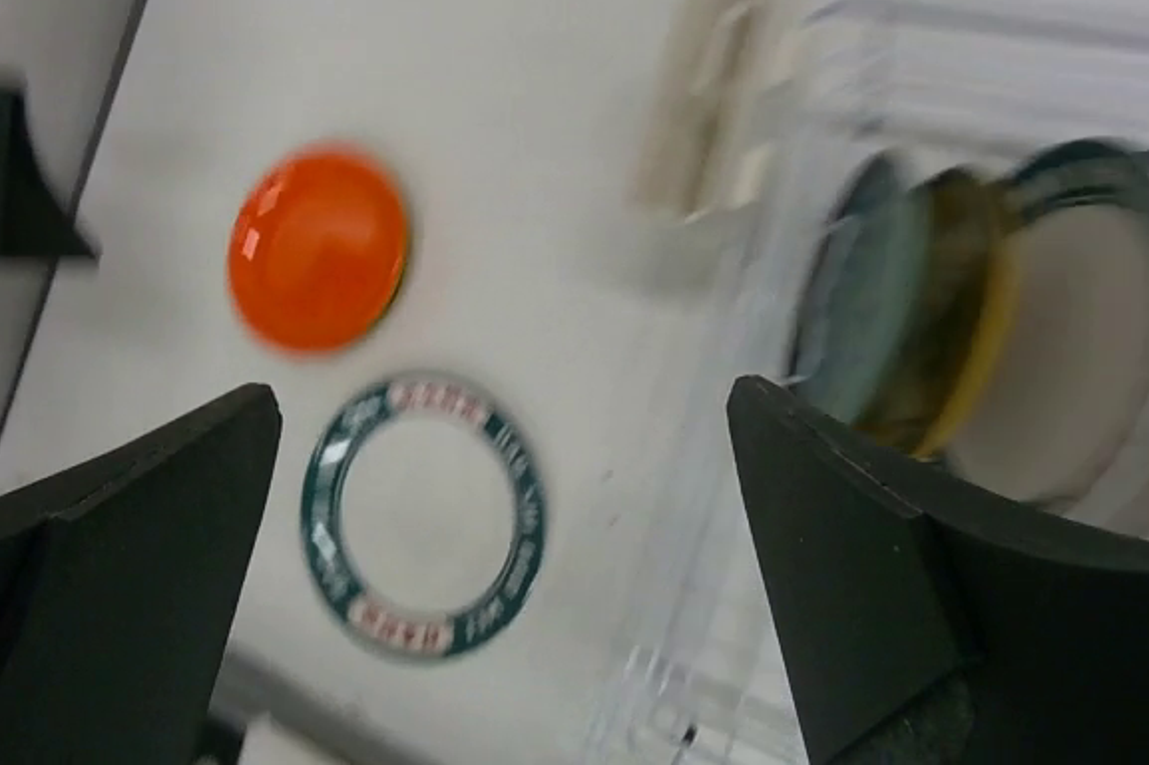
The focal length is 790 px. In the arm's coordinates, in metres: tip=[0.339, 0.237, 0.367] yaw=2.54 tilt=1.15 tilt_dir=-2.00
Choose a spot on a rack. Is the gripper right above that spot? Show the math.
Rack: pixel (978, 86)
Spot straight below the gripper: (738, 455)
Gap right in the picture ≈ 0.146 m
Gap up in the picture ≈ 0.192 m
Picture right, in the arm's axes = (cos(yaw), sin(yaw)) = (cos(2.54), sin(2.54)) = (-0.824, 0.566)
Picture up, in the arm's axes = (-sin(yaw), cos(yaw)) = (-0.566, -0.824)
Move = gap right × picture right + gap up × picture up = 0.146 × (-0.824, 0.566) + 0.192 × (-0.566, -0.824) = (-0.229, -0.076) m
Goal = tip + move = (0.339, 0.237) + (-0.229, -0.076) = (0.110, 0.161) m
Length of the move = √((-0.229)² + (-0.076)²) = 0.241 m
Lined up (within 0.02 m)? 0.241 ≥ 0.02, so no
